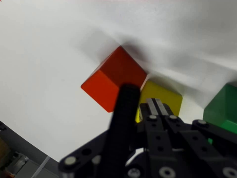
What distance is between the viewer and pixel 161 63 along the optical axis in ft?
0.642

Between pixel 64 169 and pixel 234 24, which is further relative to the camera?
pixel 234 24

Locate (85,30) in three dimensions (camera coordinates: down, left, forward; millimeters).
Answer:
(-72, 41, 210)

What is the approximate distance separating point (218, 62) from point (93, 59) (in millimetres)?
153

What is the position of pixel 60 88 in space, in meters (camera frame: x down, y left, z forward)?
(-0.002, 0.111, 0.328)

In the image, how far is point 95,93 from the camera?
20.2 cm

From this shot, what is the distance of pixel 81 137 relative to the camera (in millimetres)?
453

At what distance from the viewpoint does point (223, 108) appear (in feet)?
0.517

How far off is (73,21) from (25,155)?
6597 mm

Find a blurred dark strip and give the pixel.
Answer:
(122,118)

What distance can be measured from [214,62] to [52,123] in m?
0.437

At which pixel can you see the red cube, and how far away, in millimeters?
[115, 76], 181 millimeters

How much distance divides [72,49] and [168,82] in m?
0.140

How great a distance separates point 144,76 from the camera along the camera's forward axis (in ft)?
0.689

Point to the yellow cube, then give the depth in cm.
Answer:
(166, 94), 20.9 cm

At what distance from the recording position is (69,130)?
1.510 ft

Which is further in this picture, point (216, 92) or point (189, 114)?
point (189, 114)

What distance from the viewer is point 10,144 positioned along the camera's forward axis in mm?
5495

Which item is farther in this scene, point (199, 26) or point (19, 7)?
point (19, 7)

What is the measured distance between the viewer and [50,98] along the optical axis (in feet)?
1.243
